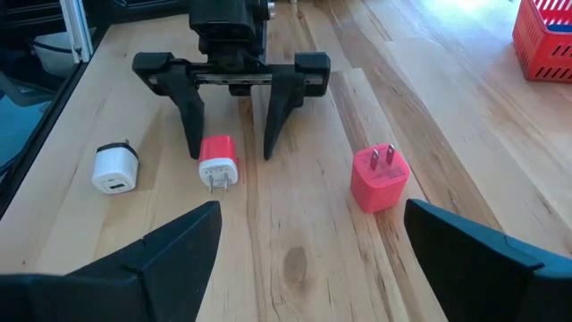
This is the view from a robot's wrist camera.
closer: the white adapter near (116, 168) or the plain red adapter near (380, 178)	the plain red adapter
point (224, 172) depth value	239 mm
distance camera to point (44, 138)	313 mm
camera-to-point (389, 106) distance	299 mm
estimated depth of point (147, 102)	338 mm
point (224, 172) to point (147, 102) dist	170 mm
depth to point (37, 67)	1051 mm
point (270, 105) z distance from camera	260 mm
